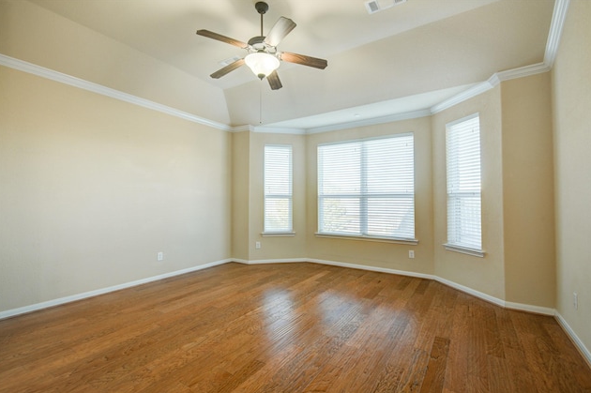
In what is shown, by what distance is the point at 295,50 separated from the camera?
3.24 meters

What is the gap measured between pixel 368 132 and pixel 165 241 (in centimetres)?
393

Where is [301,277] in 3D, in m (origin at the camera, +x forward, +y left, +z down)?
(4.29, -0.10, 1.32)

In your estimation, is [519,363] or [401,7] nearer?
[519,363]

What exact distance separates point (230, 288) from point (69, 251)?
78.9 inches

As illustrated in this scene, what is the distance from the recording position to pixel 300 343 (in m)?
2.29

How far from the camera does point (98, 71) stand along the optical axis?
10.7 ft

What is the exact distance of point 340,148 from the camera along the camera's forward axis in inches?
199

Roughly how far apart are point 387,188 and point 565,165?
2312 mm

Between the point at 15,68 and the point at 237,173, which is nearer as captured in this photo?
the point at 15,68

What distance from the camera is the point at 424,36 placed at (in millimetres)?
2874

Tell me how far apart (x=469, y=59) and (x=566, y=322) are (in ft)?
9.38

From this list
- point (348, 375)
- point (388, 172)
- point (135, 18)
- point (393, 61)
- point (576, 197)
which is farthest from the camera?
point (388, 172)

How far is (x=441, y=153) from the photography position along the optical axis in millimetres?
3979

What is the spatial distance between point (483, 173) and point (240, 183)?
3974 millimetres

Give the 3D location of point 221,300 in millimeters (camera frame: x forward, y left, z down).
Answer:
(3284, 919, 1304)

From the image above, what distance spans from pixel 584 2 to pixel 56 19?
455cm

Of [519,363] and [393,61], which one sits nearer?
[519,363]

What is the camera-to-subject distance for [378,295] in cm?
345

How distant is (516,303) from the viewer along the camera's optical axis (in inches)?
117

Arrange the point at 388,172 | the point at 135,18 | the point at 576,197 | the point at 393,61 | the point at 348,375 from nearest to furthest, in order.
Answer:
1. the point at 348,375
2. the point at 576,197
3. the point at 135,18
4. the point at 393,61
5. the point at 388,172

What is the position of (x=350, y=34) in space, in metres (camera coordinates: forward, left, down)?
(2.96, -0.62, -1.82)

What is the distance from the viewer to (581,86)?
2.06m
